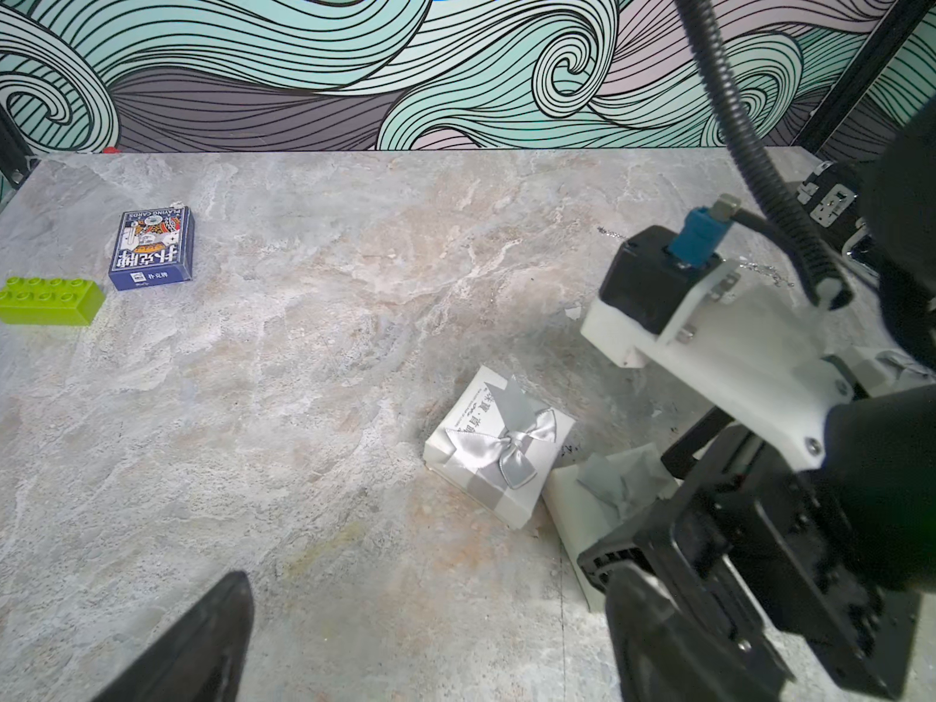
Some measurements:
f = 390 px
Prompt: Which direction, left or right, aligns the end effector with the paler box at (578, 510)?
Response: Right

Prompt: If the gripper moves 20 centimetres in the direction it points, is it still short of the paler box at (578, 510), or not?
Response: No

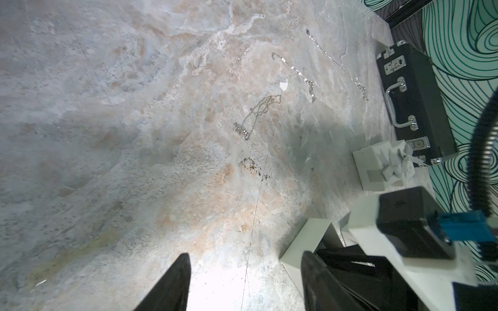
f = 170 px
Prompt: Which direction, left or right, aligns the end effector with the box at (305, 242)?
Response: Right

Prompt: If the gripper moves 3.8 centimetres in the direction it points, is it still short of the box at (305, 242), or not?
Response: Yes

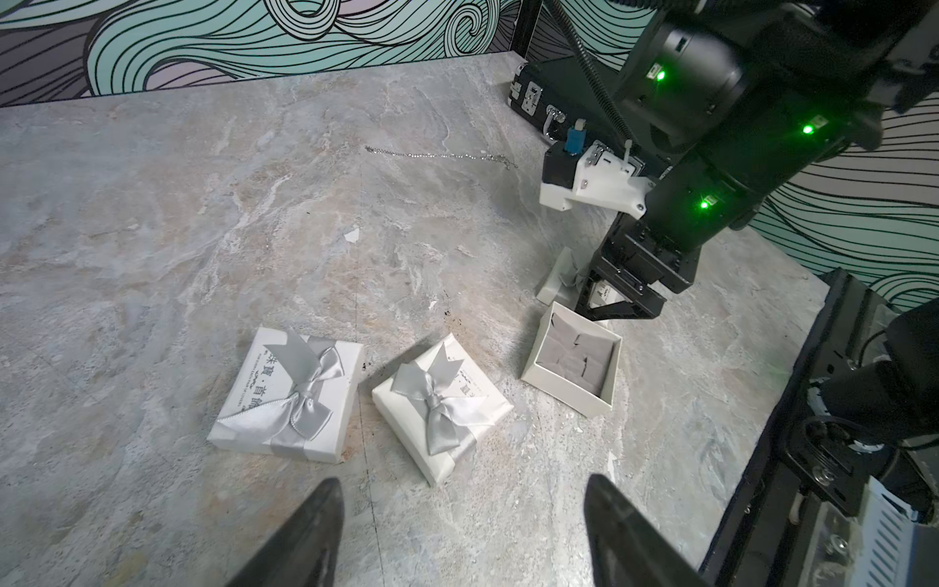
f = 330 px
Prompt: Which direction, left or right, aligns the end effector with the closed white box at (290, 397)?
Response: Left

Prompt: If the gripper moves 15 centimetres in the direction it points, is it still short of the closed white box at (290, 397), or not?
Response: No

